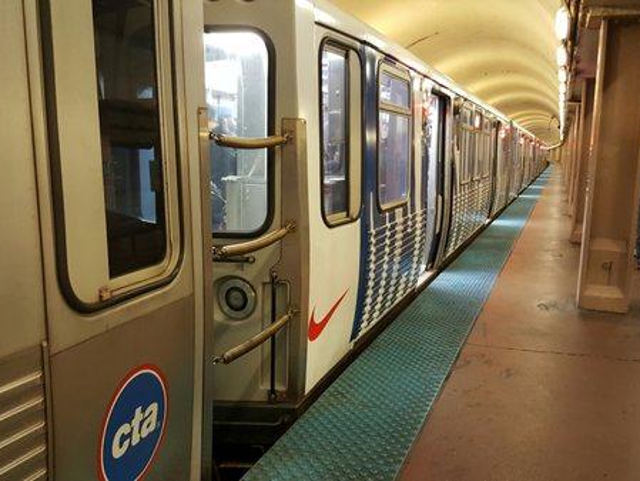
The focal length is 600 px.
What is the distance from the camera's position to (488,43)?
600 inches

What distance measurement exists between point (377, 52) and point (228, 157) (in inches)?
58.0

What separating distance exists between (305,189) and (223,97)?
629mm

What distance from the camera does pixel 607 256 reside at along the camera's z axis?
571cm

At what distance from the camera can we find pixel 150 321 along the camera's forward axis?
180 cm

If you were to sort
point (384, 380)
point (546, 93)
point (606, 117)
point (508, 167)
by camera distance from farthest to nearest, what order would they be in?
point (546, 93), point (508, 167), point (606, 117), point (384, 380)

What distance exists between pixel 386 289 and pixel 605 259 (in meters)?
2.44

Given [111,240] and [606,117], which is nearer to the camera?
[111,240]

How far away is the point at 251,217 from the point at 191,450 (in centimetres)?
127

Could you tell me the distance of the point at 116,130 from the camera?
168 centimetres

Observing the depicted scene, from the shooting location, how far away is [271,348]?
3.12 metres

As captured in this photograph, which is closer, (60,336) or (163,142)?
(60,336)

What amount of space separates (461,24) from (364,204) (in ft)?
35.7

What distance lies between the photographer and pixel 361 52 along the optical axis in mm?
3656

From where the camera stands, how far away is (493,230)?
11.6m

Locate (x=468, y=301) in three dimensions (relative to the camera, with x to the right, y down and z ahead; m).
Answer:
(1.45, 0.60, 5.89)

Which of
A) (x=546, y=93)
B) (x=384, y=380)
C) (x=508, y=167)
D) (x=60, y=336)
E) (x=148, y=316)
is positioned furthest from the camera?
(x=546, y=93)

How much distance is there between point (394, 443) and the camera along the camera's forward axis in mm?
3015

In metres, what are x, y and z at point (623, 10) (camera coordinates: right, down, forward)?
(2.58, -1.95, 5.15)

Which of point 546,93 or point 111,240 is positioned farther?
point 546,93

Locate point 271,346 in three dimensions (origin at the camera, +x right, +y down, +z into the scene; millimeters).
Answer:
(-255, 553, 3119)

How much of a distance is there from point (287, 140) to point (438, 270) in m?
4.79

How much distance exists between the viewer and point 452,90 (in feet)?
22.2
